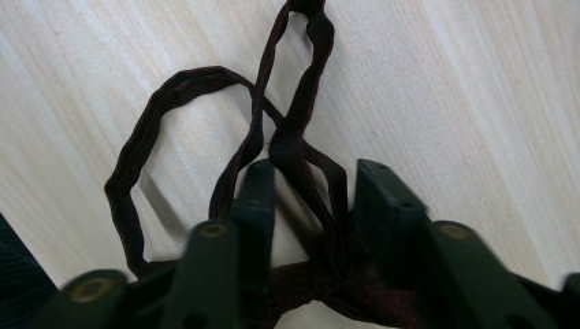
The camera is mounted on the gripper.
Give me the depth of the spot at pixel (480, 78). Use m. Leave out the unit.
0.12
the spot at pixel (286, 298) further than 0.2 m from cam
no
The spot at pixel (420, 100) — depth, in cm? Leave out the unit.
12
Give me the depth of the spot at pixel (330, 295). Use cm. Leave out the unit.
12
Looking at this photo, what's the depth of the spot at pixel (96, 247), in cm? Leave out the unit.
12
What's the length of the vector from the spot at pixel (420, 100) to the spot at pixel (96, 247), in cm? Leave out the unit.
15
